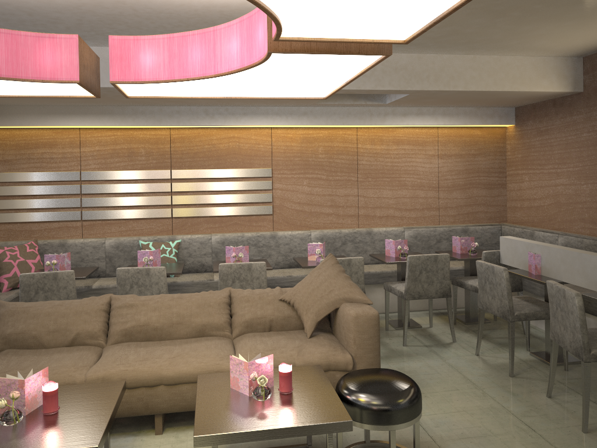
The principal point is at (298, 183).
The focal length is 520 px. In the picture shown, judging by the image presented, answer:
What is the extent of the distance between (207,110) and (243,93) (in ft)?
8.36

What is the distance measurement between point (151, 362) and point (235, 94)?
1594 mm

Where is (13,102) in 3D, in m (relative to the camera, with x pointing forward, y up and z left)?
(4.80, 0.75, 2.66)

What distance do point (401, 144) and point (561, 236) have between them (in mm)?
1890

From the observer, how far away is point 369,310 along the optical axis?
10.2 feet

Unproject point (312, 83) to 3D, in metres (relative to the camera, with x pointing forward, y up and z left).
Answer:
(2.60, 0.50, -0.07)

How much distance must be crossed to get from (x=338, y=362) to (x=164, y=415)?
3.53 ft

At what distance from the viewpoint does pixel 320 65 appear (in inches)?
85.1

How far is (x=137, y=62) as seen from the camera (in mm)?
2439

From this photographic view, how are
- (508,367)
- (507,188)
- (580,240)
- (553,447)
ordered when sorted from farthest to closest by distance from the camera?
(507,188)
(580,240)
(508,367)
(553,447)

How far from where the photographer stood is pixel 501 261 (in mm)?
4459

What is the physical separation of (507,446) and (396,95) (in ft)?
10.8

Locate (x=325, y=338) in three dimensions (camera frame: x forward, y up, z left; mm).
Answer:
(3292, -987, -173)

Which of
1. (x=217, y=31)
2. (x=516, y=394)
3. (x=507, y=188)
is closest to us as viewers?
(x=217, y=31)

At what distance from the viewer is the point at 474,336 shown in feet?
14.9

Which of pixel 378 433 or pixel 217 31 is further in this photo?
pixel 378 433

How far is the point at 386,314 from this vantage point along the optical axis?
4.75 meters

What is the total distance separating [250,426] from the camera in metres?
2.13

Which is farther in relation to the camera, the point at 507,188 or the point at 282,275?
the point at 507,188

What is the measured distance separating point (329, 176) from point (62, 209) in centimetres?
282

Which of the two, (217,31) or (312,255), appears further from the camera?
(312,255)

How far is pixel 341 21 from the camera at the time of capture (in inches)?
61.5

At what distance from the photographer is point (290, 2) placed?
137 cm
